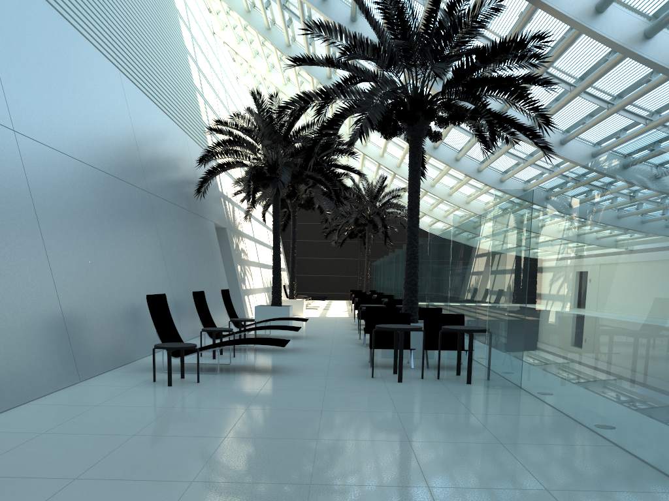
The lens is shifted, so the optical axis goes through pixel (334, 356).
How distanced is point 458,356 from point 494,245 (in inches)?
74.2

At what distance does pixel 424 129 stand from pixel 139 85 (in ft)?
22.8

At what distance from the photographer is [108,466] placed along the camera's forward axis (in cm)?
426

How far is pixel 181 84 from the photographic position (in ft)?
58.0

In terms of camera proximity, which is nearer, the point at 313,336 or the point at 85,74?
the point at 85,74

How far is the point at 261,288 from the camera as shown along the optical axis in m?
25.9

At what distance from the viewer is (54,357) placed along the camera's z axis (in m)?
7.06

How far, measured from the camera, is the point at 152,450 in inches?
184

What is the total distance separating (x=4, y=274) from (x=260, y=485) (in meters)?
4.40

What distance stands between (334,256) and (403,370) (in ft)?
107

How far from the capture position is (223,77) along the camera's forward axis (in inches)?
1074

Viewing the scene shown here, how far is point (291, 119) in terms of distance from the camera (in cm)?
1608

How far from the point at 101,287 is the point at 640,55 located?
9.90 m

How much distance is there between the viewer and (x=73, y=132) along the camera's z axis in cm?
895

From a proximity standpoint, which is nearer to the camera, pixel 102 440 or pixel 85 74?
pixel 102 440

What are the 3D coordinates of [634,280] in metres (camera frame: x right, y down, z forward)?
(2.55, -0.64, 4.83)

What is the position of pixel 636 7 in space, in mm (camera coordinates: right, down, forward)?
(5205, -6031, 9834)

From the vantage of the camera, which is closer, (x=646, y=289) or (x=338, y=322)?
(x=646, y=289)

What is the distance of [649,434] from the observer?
14.9 feet

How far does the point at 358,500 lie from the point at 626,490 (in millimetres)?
1885

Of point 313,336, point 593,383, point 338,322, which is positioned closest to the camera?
point 593,383

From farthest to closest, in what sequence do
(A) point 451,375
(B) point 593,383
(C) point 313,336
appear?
(C) point 313,336, (A) point 451,375, (B) point 593,383

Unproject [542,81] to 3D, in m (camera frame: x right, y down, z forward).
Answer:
(3.31, -4.38, 9.07)
